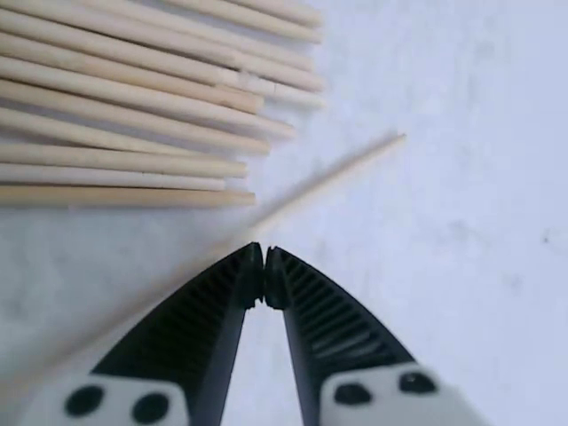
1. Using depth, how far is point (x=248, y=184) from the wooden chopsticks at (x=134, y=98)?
2.1 inches
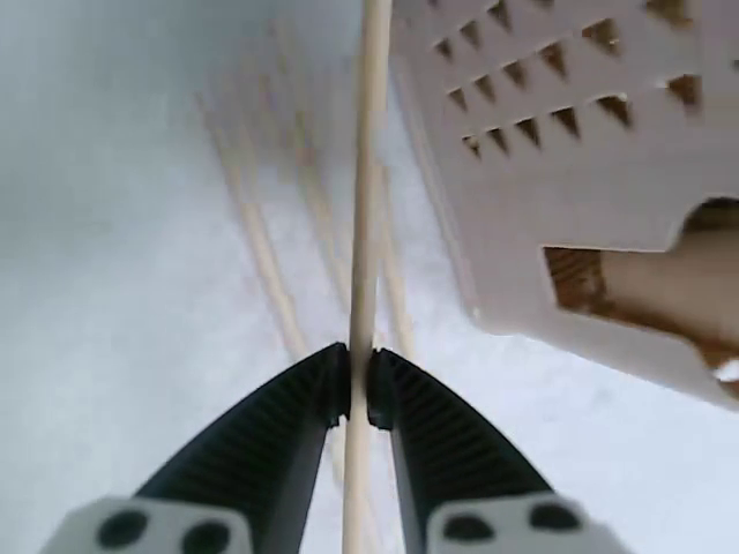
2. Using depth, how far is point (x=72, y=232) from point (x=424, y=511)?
6.4 inches
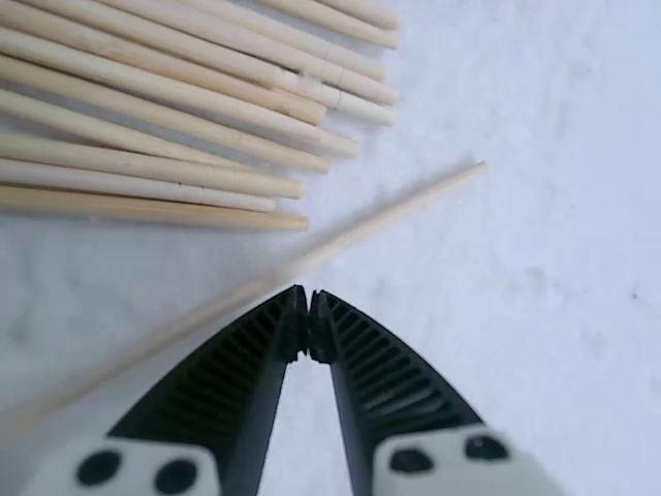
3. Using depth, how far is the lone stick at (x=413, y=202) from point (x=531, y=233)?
2.4 inches
